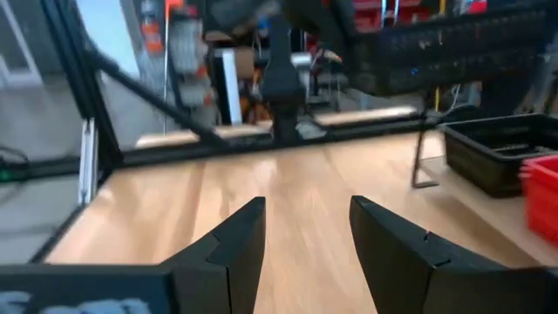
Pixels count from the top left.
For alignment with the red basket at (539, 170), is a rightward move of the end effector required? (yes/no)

Yes.

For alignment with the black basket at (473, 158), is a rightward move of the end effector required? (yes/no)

Yes.

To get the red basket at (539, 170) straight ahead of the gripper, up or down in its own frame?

Move the gripper down.

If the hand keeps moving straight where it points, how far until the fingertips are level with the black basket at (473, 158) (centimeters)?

Still 24 cm.

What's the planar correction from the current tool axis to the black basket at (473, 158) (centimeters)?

Shift 24 cm right and 7 cm down.

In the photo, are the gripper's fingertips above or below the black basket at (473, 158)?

In the photo, the gripper's fingertips are below the black basket at (473, 158).

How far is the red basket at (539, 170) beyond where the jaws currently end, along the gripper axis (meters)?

The red basket at (539, 170) is 0.13 m ahead.

